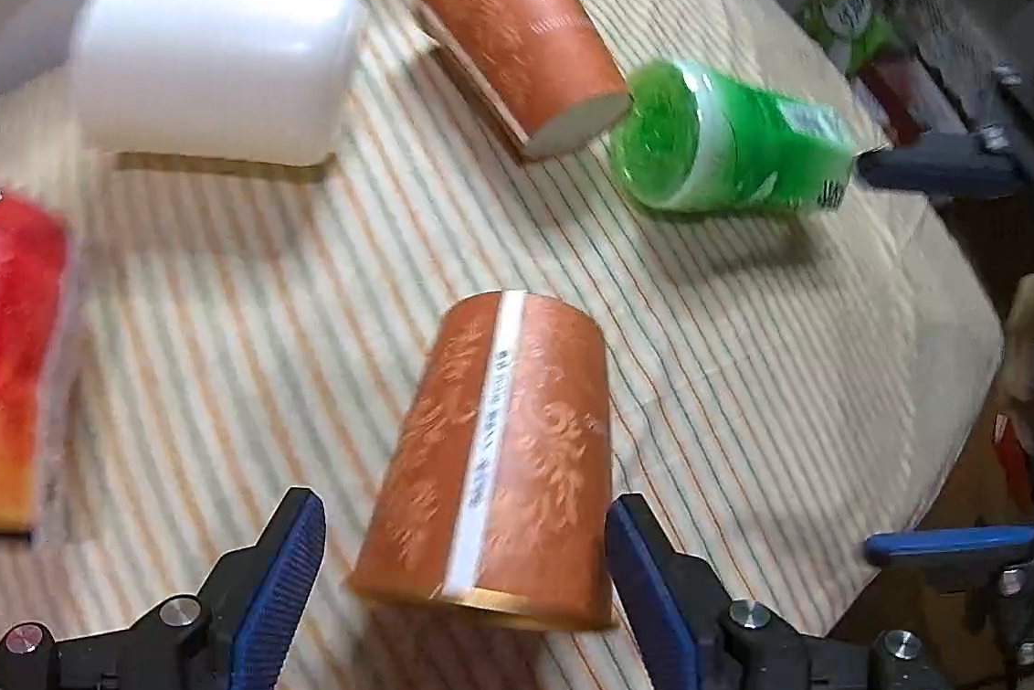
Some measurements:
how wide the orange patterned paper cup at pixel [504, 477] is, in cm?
5.6 cm

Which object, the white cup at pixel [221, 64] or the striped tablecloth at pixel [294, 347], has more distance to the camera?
The striped tablecloth

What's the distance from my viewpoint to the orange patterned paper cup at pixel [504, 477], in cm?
12.4 cm

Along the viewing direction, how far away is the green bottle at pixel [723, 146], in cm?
18.6 cm

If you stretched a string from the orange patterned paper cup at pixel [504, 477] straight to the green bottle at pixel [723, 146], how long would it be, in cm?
15.4 cm

